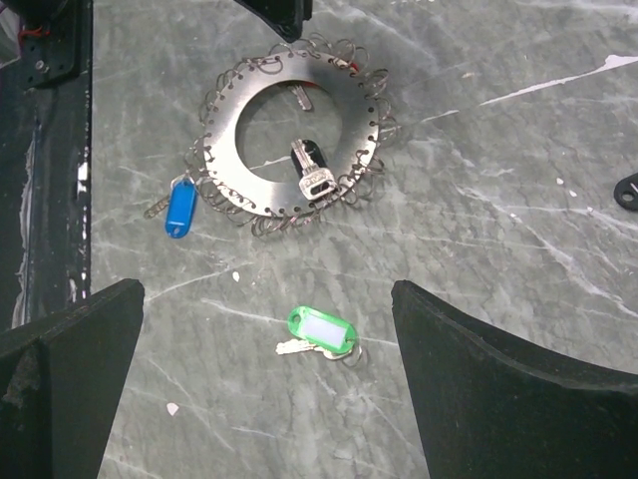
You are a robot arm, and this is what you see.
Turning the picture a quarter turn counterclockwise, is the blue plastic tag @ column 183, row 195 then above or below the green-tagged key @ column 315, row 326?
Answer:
below
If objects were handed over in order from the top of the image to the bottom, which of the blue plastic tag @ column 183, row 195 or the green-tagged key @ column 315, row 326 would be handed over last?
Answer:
the green-tagged key
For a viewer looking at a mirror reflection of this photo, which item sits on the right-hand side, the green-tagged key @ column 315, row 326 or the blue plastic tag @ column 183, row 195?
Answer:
the blue plastic tag
